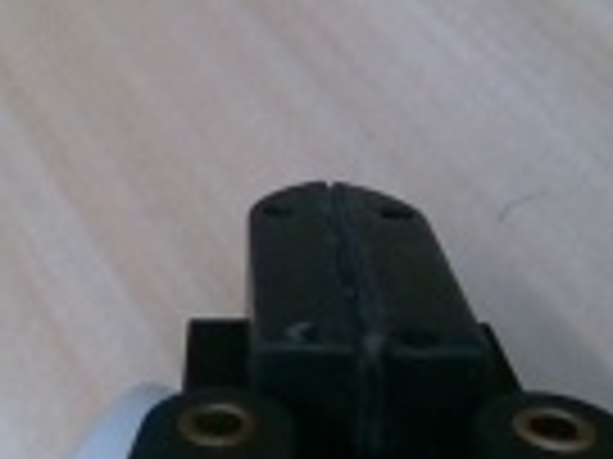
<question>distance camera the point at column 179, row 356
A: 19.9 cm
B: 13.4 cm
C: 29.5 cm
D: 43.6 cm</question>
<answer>B</answer>
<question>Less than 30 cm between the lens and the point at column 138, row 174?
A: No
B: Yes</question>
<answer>B</answer>
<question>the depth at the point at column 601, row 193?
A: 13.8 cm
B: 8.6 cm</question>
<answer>A</answer>
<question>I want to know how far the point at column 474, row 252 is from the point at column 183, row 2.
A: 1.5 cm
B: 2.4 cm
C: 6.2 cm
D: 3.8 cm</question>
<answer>C</answer>
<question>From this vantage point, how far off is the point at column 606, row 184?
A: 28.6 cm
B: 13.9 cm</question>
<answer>B</answer>
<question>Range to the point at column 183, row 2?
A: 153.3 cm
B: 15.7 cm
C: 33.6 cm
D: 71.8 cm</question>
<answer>B</answer>
